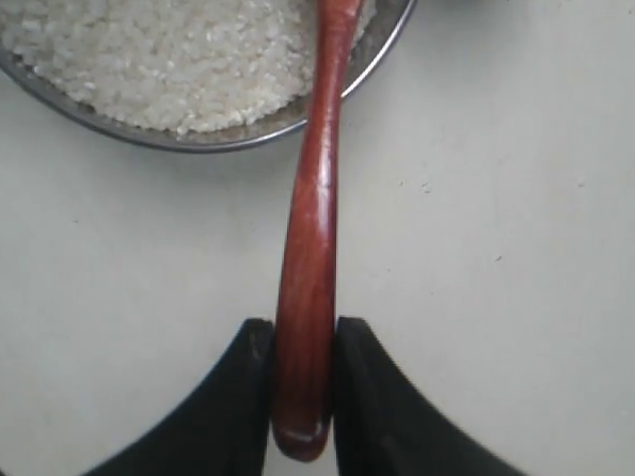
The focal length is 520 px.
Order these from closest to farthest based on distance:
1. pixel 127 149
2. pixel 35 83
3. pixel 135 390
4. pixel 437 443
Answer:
pixel 437 443, pixel 35 83, pixel 127 149, pixel 135 390

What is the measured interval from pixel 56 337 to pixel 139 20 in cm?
15.1

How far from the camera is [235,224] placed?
241mm

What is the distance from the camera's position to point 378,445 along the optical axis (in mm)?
71

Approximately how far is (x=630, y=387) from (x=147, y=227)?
42.2cm

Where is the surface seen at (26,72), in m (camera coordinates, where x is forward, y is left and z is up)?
(0.135, 0.075, 0.043)

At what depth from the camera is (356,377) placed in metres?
0.09

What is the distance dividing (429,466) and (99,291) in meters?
0.20

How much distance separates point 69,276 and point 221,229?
0.07 meters

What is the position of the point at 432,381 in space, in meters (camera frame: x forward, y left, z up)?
(0.346, -0.074, -0.092)

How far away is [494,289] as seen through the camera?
331mm

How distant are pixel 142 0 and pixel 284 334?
3.89 inches

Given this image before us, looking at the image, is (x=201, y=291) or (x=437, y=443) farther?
(x=201, y=291)

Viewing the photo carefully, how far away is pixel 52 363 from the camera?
0.23 metres

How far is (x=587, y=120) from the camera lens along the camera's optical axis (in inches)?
11.76

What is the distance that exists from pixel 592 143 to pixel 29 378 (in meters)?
0.32

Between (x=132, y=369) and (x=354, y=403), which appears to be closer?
(x=354, y=403)

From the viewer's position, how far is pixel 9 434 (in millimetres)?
242

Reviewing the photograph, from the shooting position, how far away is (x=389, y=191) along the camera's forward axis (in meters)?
0.27

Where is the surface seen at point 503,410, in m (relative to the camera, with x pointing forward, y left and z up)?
(0.391, -0.134, -0.124)

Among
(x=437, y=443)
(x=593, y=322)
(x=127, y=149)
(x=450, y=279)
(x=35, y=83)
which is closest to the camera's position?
(x=437, y=443)

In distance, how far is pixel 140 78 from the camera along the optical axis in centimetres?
14.5

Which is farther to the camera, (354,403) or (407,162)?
(407,162)
